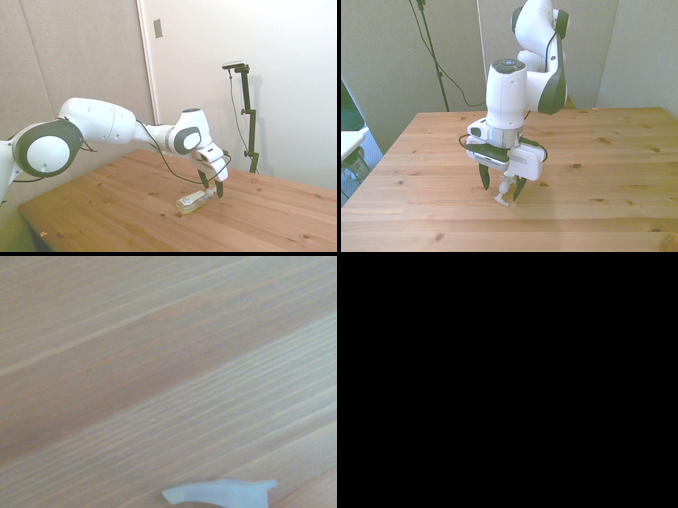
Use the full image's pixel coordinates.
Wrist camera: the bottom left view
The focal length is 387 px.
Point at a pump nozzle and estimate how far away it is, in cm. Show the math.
Position in the image: (222, 490)
Edge pixels: (162, 491), (267, 494)
Size in the image = √((267 - 162)² + (494 - 491)²) = 105 px
Physical size ≈ 4.3 cm
Depth = focal length · physical size / size in the image = 387 · 4.3 / 105 = 15.8 cm
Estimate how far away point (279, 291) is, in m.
0.181
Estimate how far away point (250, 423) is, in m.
0.166
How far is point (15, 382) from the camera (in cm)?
16.3
